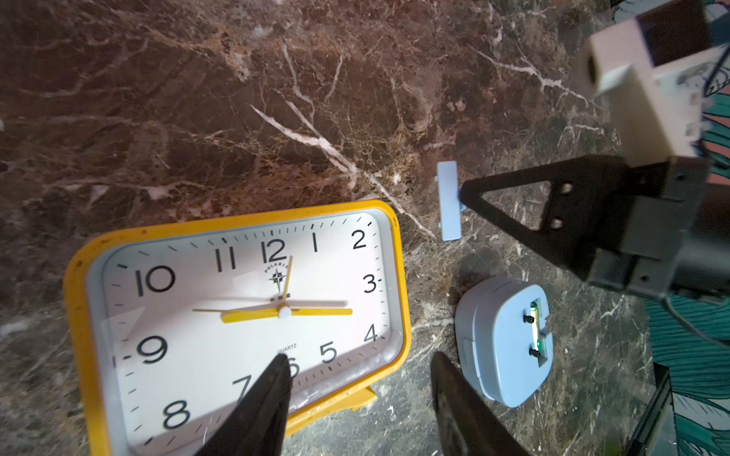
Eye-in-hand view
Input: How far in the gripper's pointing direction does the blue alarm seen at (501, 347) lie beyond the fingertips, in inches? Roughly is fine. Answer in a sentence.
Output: For the fingertips to be even with the blue alarm seen at (501, 347), the arm must advance 3 in.
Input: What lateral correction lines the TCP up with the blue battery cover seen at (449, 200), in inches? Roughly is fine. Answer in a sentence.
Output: Measured sideways from the fingers, the position of the blue battery cover seen at (449, 200) is 3 in to the right.
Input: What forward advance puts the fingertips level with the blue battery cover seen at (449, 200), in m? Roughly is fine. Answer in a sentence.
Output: The remaining forward travel before the fingers are even with the blue battery cover seen at (449, 200) is 0.12 m.
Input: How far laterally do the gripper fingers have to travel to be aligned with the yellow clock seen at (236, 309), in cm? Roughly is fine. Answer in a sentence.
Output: Laterally, the yellow clock seen at (236, 309) lies away from the gripper tips by 6 cm to the left.
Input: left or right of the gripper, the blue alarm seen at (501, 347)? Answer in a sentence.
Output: Measured against the claw, the blue alarm seen at (501, 347) lies right.
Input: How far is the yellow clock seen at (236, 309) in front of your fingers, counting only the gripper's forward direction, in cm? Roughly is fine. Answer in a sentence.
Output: The forward offset of the yellow clock seen at (236, 309) from the gripper's fingertips along the approach axis is 3 cm.
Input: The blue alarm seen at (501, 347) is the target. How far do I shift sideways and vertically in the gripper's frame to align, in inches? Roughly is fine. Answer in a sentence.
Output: In the gripper's frame, pointing the fingers straight at the blue alarm seen at (501, 347) calls for a shift of 5 in to the right and 4 in down.
